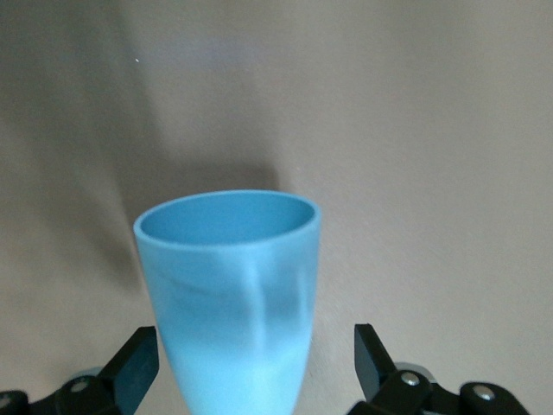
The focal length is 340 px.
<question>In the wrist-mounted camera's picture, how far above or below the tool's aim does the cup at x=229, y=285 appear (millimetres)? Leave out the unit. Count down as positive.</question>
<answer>-38</answer>
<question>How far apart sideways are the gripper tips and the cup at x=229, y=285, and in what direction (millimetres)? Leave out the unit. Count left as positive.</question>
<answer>7</answer>
